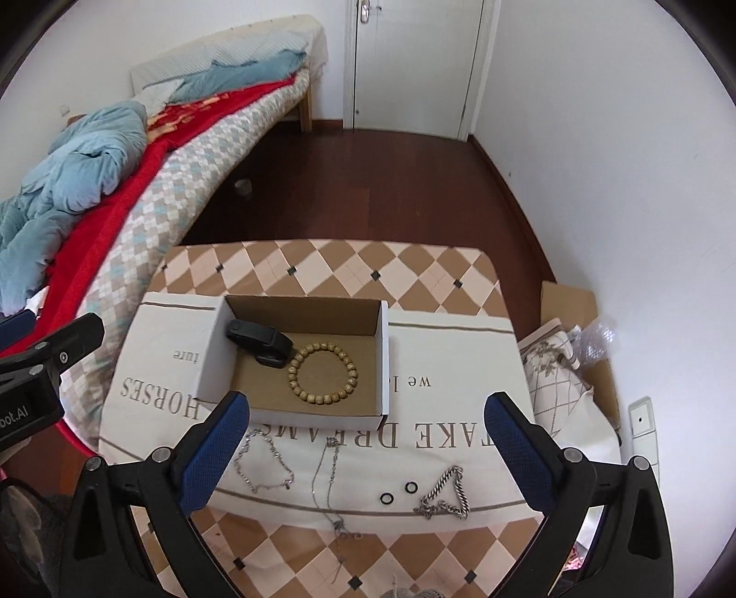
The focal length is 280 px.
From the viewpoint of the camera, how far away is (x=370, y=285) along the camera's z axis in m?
0.39

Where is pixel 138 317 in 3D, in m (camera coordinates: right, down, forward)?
(-0.361, 0.007, 0.343)

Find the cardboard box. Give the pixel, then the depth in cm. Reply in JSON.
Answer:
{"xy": [384, 350], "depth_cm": 26.1}

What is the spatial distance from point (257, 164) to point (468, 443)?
1.76 m

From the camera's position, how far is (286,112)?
44.01 inches

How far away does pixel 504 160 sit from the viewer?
1.33 meters

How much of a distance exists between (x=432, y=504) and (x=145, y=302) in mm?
491

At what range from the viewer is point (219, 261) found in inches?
16.02

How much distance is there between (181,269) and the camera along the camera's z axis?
0.40m

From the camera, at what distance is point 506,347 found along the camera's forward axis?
0.35m

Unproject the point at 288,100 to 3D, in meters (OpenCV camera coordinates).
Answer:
(-0.382, -1.048, 1.070)

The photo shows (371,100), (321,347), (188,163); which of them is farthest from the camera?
(371,100)

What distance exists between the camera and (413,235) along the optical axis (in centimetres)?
113.3

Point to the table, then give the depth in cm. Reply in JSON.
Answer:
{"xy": [322, 262], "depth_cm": 41.2}

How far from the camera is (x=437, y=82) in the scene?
1442 millimetres

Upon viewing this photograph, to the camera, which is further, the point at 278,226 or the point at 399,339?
the point at 278,226

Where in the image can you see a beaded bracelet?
[323, 371]

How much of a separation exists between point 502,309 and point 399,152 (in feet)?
5.15

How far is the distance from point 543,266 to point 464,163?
38.25 inches

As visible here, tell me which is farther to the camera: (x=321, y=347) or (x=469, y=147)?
(x=469, y=147)
